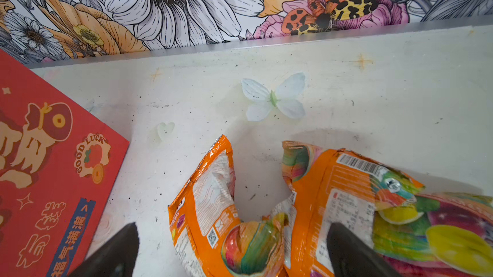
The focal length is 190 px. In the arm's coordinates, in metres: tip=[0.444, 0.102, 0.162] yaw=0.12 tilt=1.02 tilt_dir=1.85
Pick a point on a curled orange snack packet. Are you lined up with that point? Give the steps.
Curled orange snack packet: at (210, 210)
Where the gripper would land if lowered straight down: (253, 238)
Error right in the image ≈ -0.041 m
Error up in the image ≈ 0.023 m
Image right, in the arm's axes = (cos(yaw), sin(yaw)) = (cos(0.12), sin(0.12)) = (0.993, 0.120)
Image up, in the arm's axes = (-sin(yaw), cos(yaw)) = (-0.120, 0.993)
Move = error right × image right + error up × image up = -0.041 × (0.993, 0.120) + 0.023 × (-0.120, 0.993) = (-0.043, 0.018) m
Goal = tip + move = (0.444, 0.102) + (-0.043, 0.018) = (0.401, 0.120) m
Distance to move = √((-0.043)² + 0.018²) = 0.047 m
Lined up (within 0.02 m)? 0.047 ≥ 0.02, so no
